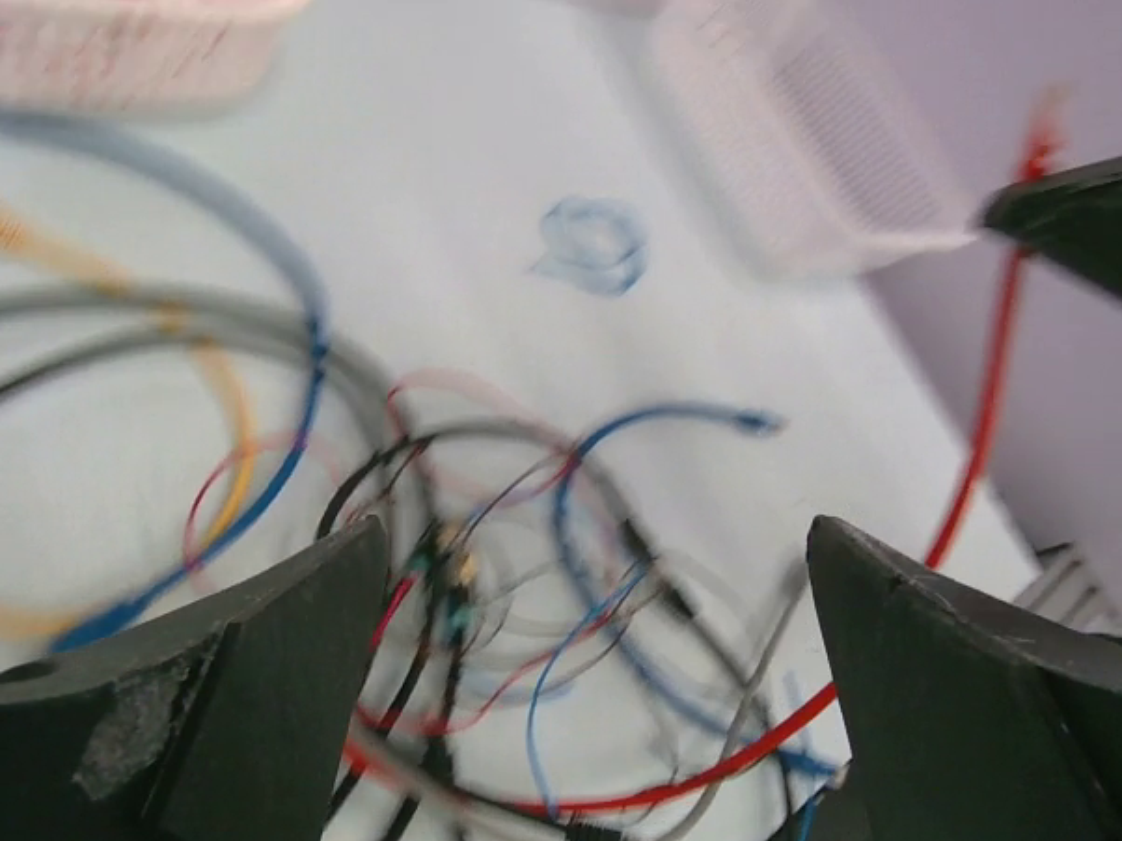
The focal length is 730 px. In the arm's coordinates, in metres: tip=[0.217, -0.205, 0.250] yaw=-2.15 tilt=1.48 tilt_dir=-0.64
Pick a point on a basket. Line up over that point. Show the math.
Basket: pixel (77, 53)
Where the gripper would land: (331, 743)
Offset right in the image ≈ -0.189 m
Offset up in the image ≈ 0.279 m
Image right, in the arm's axes = (cos(yaw), sin(yaw)) = (cos(-2.15), sin(-2.15)) = (-0.547, -0.837)
Image up, in the arm's axes = (-sin(yaw), cos(yaw)) = (0.837, -0.547)
Move = offset right · image right + offset up · image up = -0.189 · (-0.547, -0.837) + 0.279 · (0.837, -0.547) = (0.337, 0.006) m
Goal = tip + move = (0.217, -0.205) + (0.337, 0.006) = (0.554, -0.199) m
Distance to move = √(0.337² + 0.006²) = 0.337 m
Lined up to begin with (within 0.02 m)? 0.337 ≥ 0.02, so no
